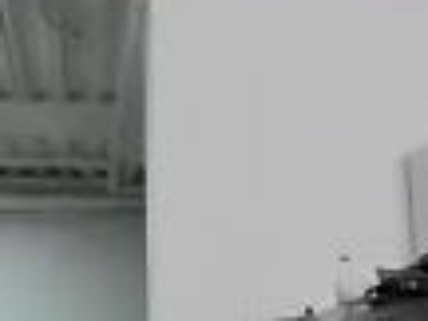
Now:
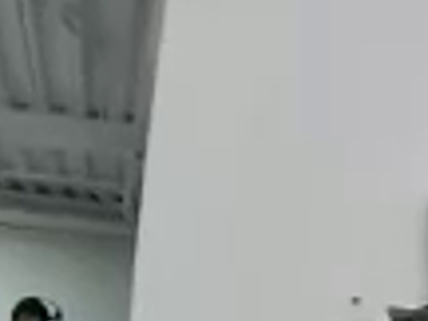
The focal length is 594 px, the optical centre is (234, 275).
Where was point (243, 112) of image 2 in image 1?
[231, 104]
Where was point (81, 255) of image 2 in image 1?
[71, 231]
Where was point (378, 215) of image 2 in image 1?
[357, 175]
